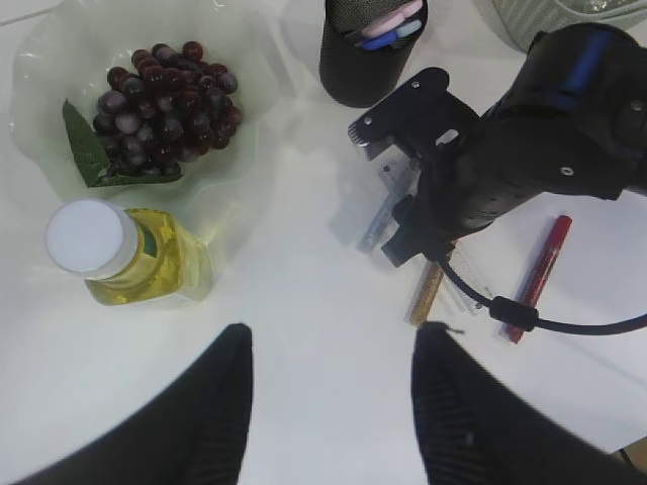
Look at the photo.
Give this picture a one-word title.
Tabletop

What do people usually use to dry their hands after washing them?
A towel

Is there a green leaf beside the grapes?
Yes, a green leaf lies next to the grapes in the bowl.

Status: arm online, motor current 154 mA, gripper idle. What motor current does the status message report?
The reported motor current is 154 mA.

What's the depth to point [102, 54]? Use inches. Tell me briefly.
The depth at point [102, 54] is 18.5in.

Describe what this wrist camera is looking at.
The camera looks down at a white table with a bowl of dark grapes, a container of yellow liquid with a white lid, and a black cup holding pens. Several pen-like items lie on the table, partly hidden by a black robot arm reaching in from the right. Two dark gripper fingers show at the bottom edge.

What distance separates point [524, 230] from point [459, 388]? Use inches. Tell me briefly.
distance from point [524, 230] to point [459, 388] is roughly 16.8in

Which object, point [514, 181] or the black pen holder at [360, 79], has more distance to the camera? Answer in a sentence.
Between the black pen holder at [360, 79] and point [514, 181], the one that lies farther from the camera is the black pen holder at [360, 79].

Based on this photo, what's the distance between the black pen holder at [360, 79] and point [154, 152]? Use inches. Answer in a sentence.
Going straight from the black pen holder at [360, 79] to point [154, 152] covers 7.4in.

